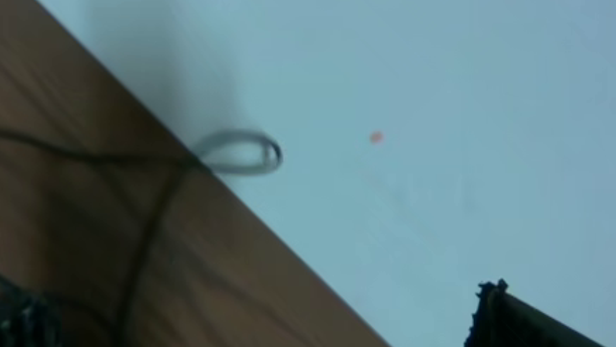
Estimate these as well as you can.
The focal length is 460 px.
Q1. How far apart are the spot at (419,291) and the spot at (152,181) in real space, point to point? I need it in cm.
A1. 26.4

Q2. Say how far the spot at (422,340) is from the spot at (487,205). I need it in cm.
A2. 19.8

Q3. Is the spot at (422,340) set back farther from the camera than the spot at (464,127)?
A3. yes

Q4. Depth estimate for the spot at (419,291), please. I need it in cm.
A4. 43.7

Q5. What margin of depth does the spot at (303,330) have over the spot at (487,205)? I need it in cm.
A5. 9.4

